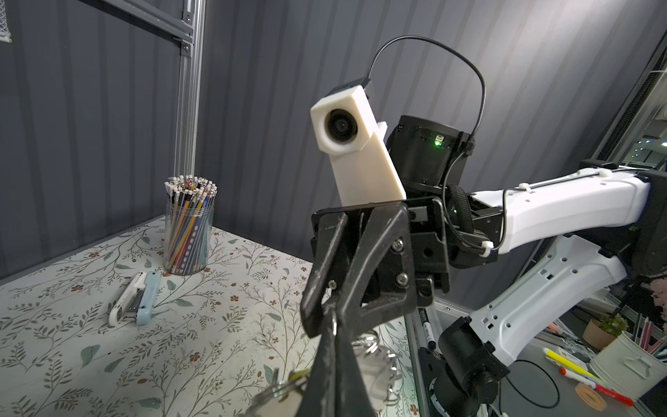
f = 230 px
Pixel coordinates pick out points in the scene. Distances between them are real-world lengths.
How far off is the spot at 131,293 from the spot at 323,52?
about 605 mm
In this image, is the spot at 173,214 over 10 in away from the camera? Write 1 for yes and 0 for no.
1
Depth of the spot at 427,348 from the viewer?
about 502 mm
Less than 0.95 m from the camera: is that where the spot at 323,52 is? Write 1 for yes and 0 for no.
1
